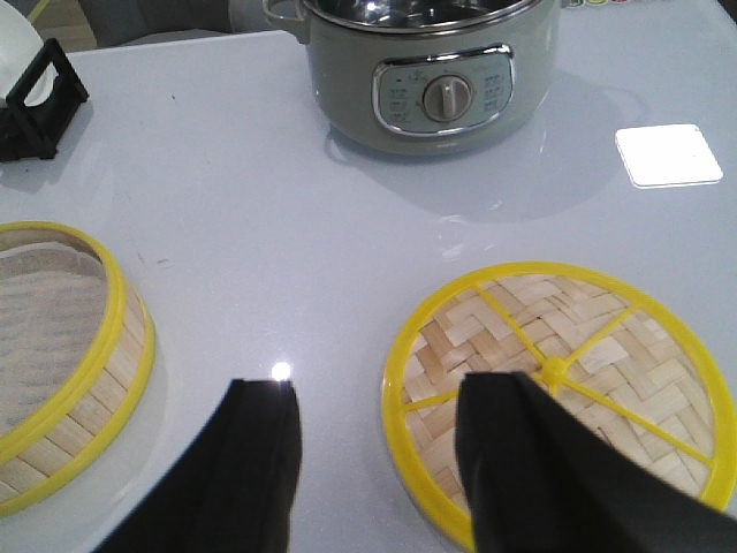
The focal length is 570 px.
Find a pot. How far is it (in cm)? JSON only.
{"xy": [416, 75], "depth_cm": 46.5}
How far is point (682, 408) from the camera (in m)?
0.351
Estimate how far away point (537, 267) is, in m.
0.438
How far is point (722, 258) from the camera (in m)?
0.450
